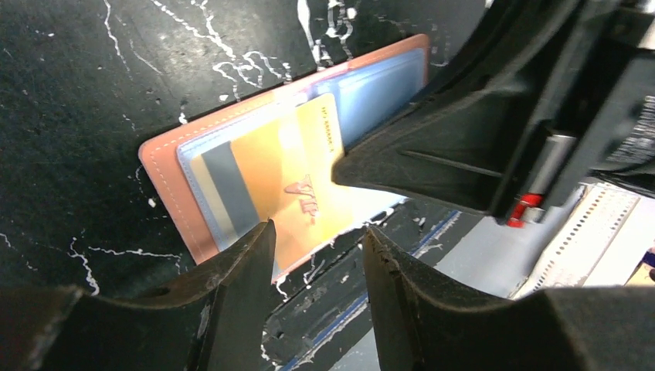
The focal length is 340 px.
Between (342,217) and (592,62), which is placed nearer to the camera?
(592,62)

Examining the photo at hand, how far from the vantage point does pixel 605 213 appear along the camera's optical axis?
707mm

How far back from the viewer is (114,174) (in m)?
0.119

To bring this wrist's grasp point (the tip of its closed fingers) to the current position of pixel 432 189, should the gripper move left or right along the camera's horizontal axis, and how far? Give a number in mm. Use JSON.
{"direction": "right", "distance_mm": 60}

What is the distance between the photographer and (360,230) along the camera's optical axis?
0.237 meters

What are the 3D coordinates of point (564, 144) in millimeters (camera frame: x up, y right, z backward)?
(18, 99, -134)

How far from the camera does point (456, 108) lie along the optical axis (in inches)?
5.68

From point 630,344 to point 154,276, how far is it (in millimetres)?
158

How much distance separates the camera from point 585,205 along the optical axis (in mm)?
728

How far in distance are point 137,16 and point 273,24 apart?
4.9 cm

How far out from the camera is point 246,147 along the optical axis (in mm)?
146

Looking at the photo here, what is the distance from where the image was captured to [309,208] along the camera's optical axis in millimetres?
185

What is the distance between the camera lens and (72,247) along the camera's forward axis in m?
0.121

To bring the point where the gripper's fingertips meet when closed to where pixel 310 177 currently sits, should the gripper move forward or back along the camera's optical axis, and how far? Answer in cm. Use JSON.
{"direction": "forward", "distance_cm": 2.6}

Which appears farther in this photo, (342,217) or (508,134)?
(342,217)

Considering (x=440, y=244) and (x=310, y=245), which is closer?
(x=310, y=245)

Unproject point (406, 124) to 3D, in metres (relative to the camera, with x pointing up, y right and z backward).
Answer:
(0.030, 0.040, -0.158)

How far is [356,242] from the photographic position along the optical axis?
0.241 metres

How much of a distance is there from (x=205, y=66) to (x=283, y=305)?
0.157 m

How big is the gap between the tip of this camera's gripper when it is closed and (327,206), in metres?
0.045

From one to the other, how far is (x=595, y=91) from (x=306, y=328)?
0.222 meters

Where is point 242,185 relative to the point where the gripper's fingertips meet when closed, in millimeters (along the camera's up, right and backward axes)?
(19, -34, -4)

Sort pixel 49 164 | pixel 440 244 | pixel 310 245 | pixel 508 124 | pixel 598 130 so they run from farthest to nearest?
pixel 440 244 → pixel 310 245 → pixel 508 124 → pixel 598 130 → pixel 49 164

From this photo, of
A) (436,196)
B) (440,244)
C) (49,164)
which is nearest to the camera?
(49,164)

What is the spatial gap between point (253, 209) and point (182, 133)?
0.052 metres

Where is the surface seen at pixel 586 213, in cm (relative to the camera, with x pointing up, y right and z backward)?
(-5.4, 57.2, -71.2)

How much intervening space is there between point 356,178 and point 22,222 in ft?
0.444
